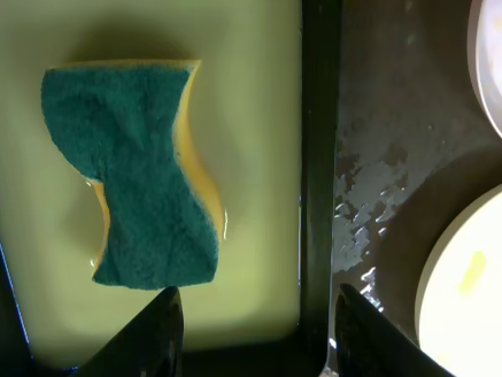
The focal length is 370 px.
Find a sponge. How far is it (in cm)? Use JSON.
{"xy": [114, 102], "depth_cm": 16.5}
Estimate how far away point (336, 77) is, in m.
0.183
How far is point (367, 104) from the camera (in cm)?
21.6
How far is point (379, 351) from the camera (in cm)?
6.3
